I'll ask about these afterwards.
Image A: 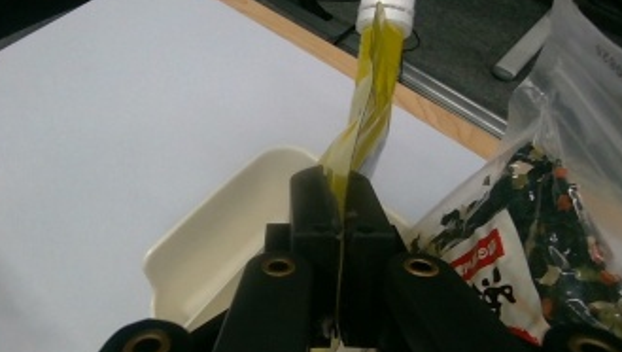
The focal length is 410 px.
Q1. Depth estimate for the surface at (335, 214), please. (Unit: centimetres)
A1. 8.9cm

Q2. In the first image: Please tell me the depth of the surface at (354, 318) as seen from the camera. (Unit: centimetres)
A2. 8.3cm

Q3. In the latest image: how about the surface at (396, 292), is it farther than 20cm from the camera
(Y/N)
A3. N

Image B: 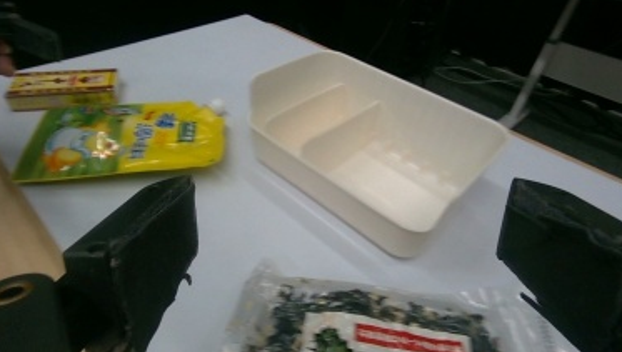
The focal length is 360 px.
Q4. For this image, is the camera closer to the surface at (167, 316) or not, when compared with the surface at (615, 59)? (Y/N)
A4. Y

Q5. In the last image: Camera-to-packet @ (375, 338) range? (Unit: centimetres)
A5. 24.6cm

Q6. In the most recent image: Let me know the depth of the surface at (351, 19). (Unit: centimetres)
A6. 165.6cm

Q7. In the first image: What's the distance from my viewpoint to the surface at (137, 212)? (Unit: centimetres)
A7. 33.9cm

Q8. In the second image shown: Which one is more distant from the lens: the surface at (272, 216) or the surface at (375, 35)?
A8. the surface at (375, 35)

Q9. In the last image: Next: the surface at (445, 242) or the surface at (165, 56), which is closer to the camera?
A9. the surface at (445, 242)

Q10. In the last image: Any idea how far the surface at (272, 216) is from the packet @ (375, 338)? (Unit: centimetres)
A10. 15.4cm

